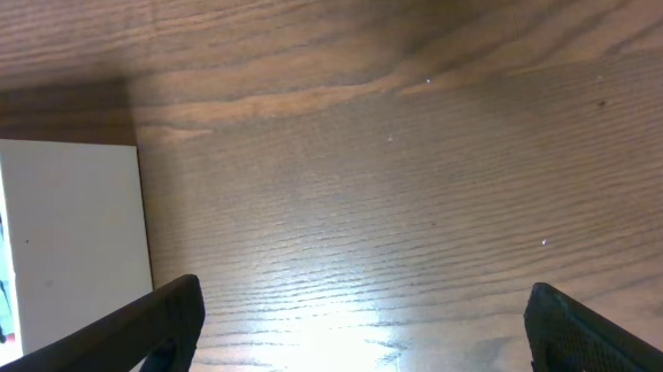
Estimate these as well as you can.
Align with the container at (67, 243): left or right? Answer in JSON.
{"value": "left"}
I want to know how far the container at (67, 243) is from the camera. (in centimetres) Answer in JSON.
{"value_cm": 21.1}
